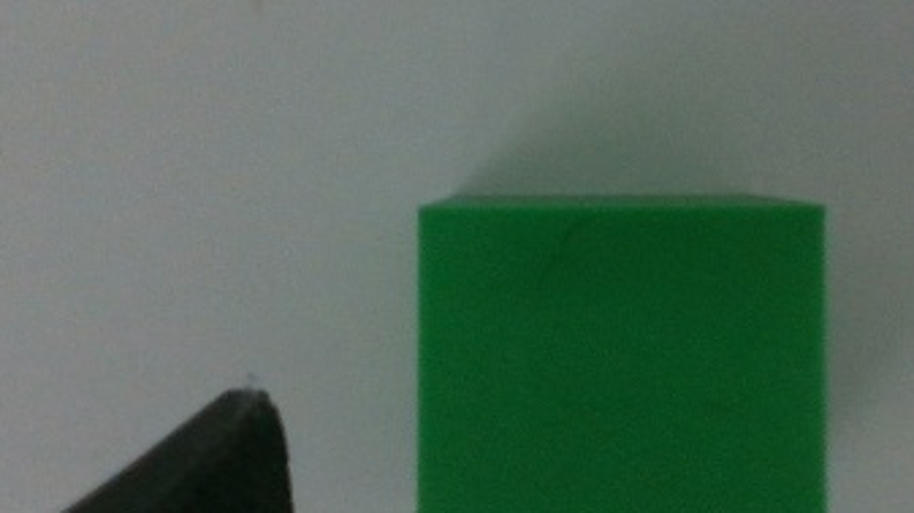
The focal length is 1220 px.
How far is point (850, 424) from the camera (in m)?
0.197
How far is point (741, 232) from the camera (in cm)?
14.6
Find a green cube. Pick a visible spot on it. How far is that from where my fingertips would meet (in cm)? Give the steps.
Where the fingertips would meet: at (665, 490), depth ~ 11.9 cm
Green cube: at (625, 408), depth ~ 14.5 cm
Forward = object depth - fingertip depth = 14.5 - 11.9 = 2.6 cm
Right of the fingertips ~ -0.3 cm
Down from the fingertips ~ -0.3 cm
Total distance = sqrt(forward**2 + right**2 + down**2) = sqrt(2.6**2 + (-0.3)**2 + (-0.3)**2) = 2.6 cm
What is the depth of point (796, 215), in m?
0.149
